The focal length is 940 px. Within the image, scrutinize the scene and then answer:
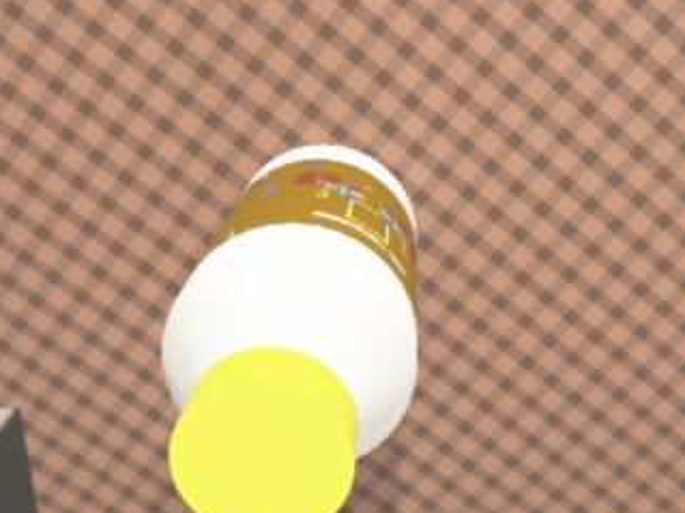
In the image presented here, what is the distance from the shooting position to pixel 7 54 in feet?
0.836

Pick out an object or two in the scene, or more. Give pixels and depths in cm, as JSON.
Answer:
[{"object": "bottle", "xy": [293, 344], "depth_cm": 16.3}]

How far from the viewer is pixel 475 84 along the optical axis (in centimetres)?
24.8

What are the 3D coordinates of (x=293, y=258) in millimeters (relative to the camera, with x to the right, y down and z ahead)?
(-9, 0, 177)

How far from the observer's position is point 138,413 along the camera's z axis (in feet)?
0.946

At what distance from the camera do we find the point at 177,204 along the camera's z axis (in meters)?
0.265

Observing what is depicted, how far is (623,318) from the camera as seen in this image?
0.267 m

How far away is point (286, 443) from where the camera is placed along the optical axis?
152mm

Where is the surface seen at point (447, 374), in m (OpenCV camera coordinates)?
(0.031, 0.035, 0.277)

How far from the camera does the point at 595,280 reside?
0.865 feet

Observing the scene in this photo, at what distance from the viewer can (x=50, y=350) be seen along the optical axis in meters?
0.283
